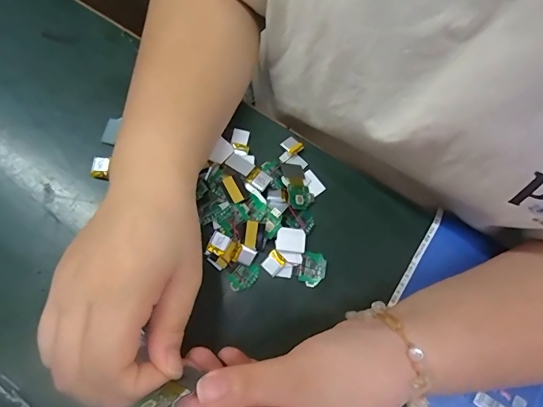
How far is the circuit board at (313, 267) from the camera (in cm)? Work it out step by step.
Endpoints: (312, 252), (312, 288)
Actual span ≈ 2.7 cm
Span in pixels = 288 − 252 = 36 px
Focal length ≈ 400 px
Distance = focal length × actual span ÷ span in pixels = 400 × 2.7 ÷ 36 = 30.0 cm
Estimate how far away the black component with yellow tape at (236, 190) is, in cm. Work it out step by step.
Endpoints: (227, 175), (241, 202)
Actual span ≈ 2.4 cm
Span in pixels = √((241 − 227)² + (202 − 175)²) = 30 px
Distance = focal length × actual span ÷ span in pixels = 400 × 2.4 ÷ 30 = 32.0 cm
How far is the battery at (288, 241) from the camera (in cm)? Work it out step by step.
Endpoints: (275, 241), (305, 241)
Actual span ≈ 2.4 cm
Span in pixels = 305 − 275 = 30 px
Distance = focal length × actual span ÷ span in pixels = 400 × 2.4 ÷ 30 = 32.0 cm
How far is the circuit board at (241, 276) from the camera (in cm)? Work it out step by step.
Endpoints: (227, 277), (258, 277)
Actual span ≈ 2.3 cm
Span in pixels = 258 − 227 = 31 px
Distance = focal length × actual span ÷ span in pixels = 400 × 2.3 ÷ 31 = 29.7 cm
